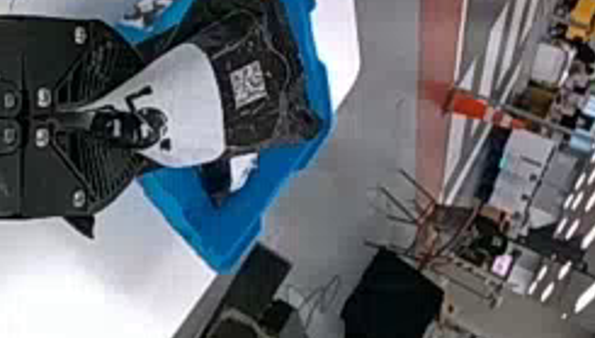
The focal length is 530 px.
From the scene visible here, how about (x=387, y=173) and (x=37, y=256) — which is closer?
(x=37, y=256)

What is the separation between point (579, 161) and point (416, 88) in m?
5.579

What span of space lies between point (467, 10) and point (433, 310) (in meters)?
2.617

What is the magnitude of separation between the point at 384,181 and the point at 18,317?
397.7 centimetres

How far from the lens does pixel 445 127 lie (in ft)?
17.478

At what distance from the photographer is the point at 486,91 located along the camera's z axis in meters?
6.484

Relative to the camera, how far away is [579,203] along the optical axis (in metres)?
8.165

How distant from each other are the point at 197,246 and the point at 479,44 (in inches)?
204.59

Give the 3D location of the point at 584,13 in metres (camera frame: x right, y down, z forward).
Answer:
(4.843, -2.623, 8.510)

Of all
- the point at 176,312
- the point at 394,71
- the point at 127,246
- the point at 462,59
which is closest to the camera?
the point at 127,246

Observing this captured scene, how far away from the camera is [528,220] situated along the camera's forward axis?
8148 millimetres

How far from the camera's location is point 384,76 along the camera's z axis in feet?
10.947

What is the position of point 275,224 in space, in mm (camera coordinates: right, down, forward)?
(-116, 296, 2893)

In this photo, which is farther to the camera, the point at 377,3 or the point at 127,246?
the point at 377,3

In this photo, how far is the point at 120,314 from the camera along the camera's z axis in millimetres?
579

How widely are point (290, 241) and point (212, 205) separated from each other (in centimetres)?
261.4

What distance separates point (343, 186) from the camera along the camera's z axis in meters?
3.555

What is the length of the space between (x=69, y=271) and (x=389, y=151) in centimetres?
375.4

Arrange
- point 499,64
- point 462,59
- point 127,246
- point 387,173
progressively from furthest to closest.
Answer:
point 499,64
point 462,59
point 387,173
point 127,246

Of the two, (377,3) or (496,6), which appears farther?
(496,6)

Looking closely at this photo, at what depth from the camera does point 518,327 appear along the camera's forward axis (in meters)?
6.751

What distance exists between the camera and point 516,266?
314.03 inches

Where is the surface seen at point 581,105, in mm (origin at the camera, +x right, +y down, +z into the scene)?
(4644, -1033, 8385)
